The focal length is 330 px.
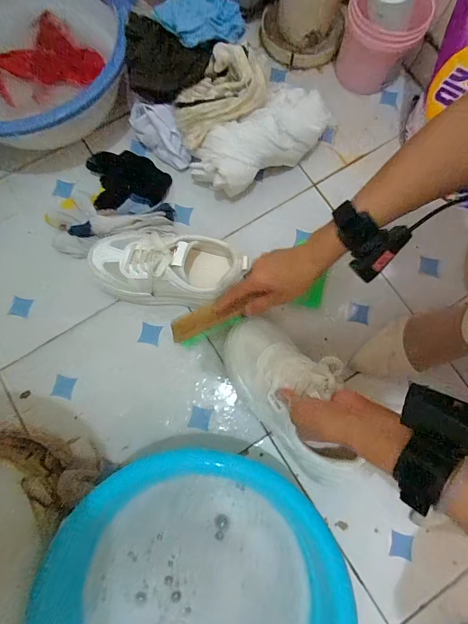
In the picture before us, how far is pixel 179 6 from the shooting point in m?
0.45

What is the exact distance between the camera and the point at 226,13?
0.48m

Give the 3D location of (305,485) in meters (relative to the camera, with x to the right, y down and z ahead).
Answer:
(0.102, 0.250, 0.471)

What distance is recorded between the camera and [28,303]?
0.52 meters

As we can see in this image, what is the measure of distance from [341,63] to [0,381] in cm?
78.8

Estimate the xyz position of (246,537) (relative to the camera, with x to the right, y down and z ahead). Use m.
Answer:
(0.016, 0.282, 0.409)

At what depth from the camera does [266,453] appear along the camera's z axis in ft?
1.59

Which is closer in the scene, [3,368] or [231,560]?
[231,560]

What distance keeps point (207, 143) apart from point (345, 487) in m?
0.55

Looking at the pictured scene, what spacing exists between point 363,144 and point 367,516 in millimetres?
607

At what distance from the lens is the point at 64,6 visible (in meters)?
0.57

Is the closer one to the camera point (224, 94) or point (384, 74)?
point (224, 94)

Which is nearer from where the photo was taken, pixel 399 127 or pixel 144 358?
pixel 144 358

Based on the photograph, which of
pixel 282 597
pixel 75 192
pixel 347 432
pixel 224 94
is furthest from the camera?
pixel 75 192

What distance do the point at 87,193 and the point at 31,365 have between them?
285 millimetres

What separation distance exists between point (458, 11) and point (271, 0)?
0.39 meters

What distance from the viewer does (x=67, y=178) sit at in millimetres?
562

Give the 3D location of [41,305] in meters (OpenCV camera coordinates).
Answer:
(-0.308, -0.011, 0.524)

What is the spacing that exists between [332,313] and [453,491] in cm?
30.6

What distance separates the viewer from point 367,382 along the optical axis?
1.640 feet

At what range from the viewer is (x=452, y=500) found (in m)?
0.26

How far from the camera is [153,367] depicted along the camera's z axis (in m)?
0.51

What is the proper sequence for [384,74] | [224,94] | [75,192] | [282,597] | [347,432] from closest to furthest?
[347,432] → [282,597] → [224,94] → [75,192] → [384,74]
